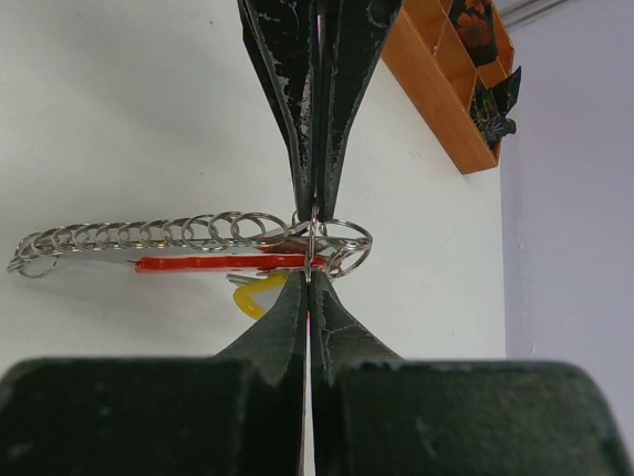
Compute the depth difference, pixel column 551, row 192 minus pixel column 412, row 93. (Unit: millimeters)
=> Depth-wise, pixel column 551, row 192 exceeds pixel column 412, row 93 by 142 millimeters.
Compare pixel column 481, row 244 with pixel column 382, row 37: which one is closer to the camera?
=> Of pixel column 481, row 244 and pixel column 382, row 37, the camera is closer to pixel column 382, row 37.
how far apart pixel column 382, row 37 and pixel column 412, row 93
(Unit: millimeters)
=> Straight-line distance, pixel column 382, row 37 to pixel column 412, row 93: 416 millimeters.
